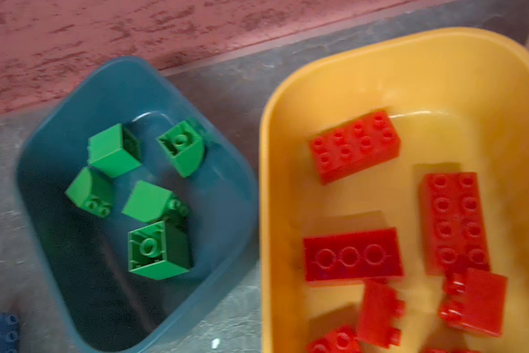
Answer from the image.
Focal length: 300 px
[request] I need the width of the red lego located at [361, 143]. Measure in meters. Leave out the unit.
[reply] 0.038
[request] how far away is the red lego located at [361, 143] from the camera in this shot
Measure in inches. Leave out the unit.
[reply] 9.0
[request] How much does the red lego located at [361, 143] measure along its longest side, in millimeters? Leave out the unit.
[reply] 63
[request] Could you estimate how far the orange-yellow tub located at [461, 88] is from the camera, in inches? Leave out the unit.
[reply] 8.4
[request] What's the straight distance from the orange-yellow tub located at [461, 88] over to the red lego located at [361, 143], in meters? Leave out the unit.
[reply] 0.075
